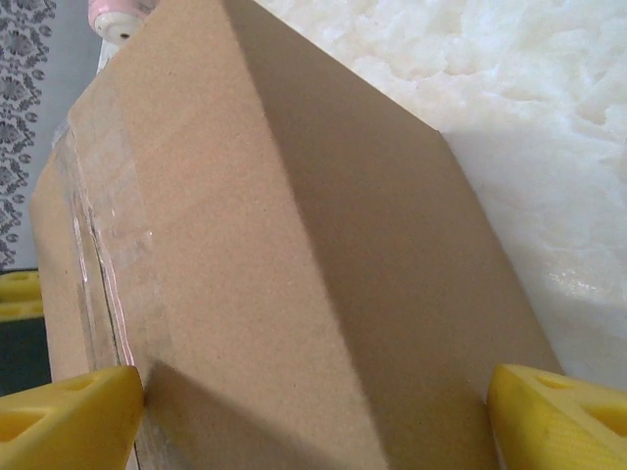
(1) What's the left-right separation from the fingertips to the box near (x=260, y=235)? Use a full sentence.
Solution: Measured left/right from the fingertips, the box near (x=260, y=235) sits 1.1 cm left.
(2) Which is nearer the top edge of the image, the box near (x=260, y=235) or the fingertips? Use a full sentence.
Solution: The box near (x=260, y=235) is nearer the top of the image than the fingertips.
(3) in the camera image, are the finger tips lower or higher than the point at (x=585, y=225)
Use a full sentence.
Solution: The finger tips are lower in the camera image.
